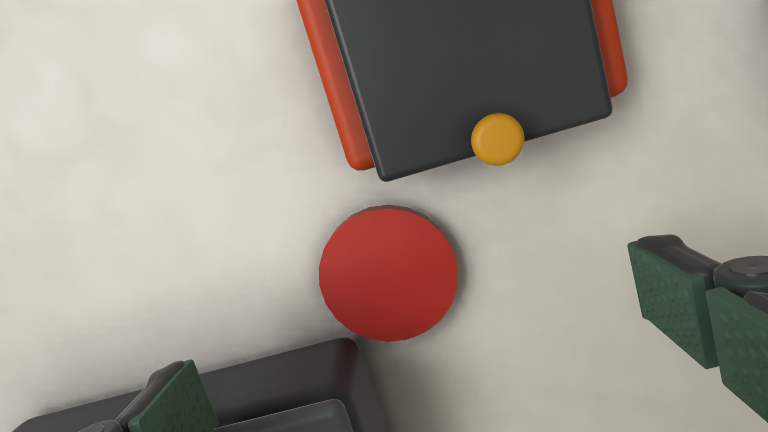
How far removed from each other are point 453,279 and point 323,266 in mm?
52

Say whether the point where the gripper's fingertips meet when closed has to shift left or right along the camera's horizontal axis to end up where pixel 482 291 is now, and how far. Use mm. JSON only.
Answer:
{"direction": "right", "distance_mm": 32}

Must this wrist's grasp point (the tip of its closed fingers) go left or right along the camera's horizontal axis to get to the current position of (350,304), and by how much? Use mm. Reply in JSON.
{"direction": "left", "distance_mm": 22}

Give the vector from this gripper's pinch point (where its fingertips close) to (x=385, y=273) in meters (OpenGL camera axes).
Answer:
(-0.008, 0.015, -0.045)

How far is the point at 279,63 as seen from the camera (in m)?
0.20

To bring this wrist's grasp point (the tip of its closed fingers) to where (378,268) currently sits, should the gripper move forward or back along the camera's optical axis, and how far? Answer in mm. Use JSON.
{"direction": "forward", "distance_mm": 45}

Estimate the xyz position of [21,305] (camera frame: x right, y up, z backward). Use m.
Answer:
(-0.157, -0.039, -0.230)

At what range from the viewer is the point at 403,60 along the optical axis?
0.17 metres

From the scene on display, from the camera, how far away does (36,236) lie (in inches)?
8.77

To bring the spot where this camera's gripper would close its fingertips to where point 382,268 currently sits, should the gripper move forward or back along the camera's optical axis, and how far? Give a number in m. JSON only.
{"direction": "forward", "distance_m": 0.045}

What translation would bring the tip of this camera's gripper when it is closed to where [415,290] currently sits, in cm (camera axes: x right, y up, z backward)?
(0.4, 0.8, -4.6)

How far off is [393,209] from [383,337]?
5.4cm

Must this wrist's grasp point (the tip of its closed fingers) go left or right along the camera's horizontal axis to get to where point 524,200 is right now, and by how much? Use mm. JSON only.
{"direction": "right", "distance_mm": 47}

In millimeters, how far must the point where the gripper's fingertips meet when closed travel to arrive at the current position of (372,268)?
50

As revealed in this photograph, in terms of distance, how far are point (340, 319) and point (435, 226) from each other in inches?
2.15

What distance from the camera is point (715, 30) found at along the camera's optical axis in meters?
0.19

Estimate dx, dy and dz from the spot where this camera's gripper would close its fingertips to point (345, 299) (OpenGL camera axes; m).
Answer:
(-0.024, 0.004, -0.049)

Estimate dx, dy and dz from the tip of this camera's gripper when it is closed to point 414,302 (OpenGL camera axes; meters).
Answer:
(0.004, 0.003, -0.048)

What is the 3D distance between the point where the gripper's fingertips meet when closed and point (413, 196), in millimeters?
65

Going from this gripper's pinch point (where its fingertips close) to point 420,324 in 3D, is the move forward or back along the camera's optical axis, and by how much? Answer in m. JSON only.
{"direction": "forward", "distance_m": 0.050}
